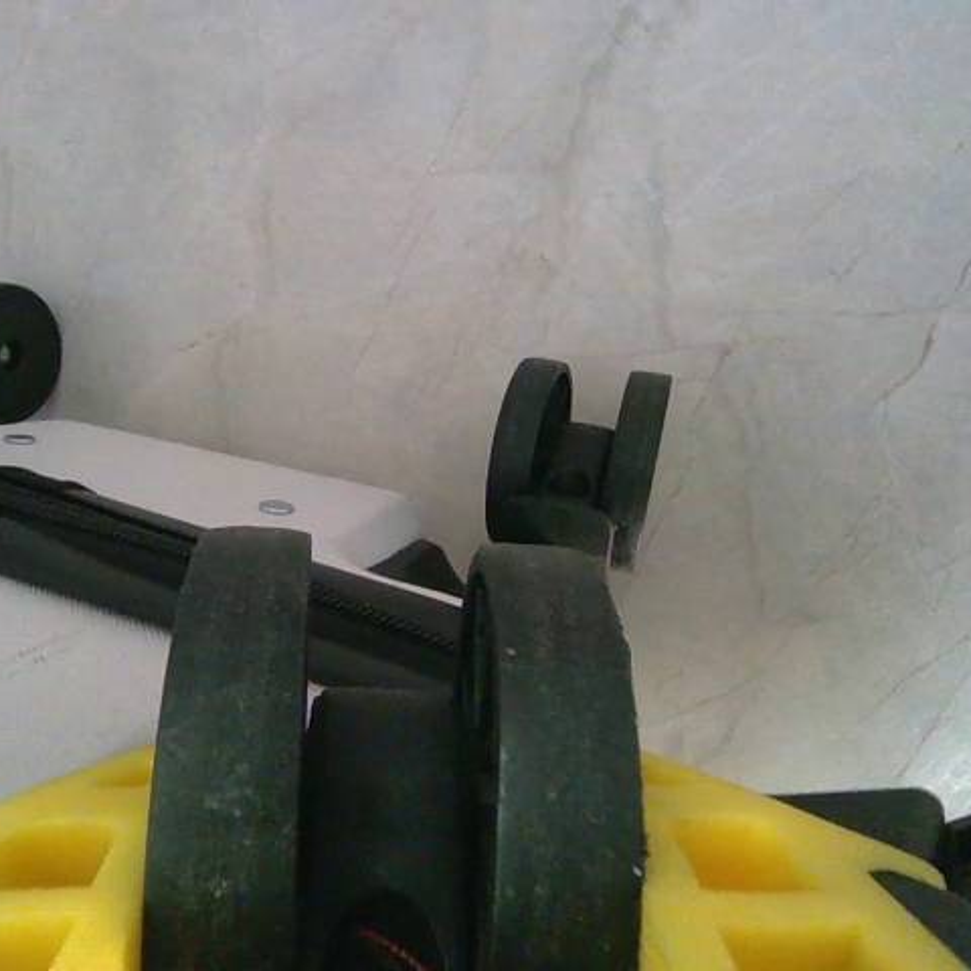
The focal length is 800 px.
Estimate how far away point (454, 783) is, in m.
0.08
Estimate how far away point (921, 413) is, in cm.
23.2
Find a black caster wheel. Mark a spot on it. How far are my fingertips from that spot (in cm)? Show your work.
Where the fingertips would meet: at (383, 788), depth: about 9.3 cm
Black caster wheel: at (219, 905), depth: about 6.0 cm
Ahead = object depth - fingertip depth = 6.0 - 9.3 = -3.3 cm
Right of the fingertips: about -1.3 cm
Down from the fingertips: about -0.3 cm
Distance = sqrt(ahead^2 + right^2 + down^2) = sqrt((-3.3)^2 + (-1.3)^2 + (-0.3)^2) = 3.6 cm
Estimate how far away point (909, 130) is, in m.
0.22
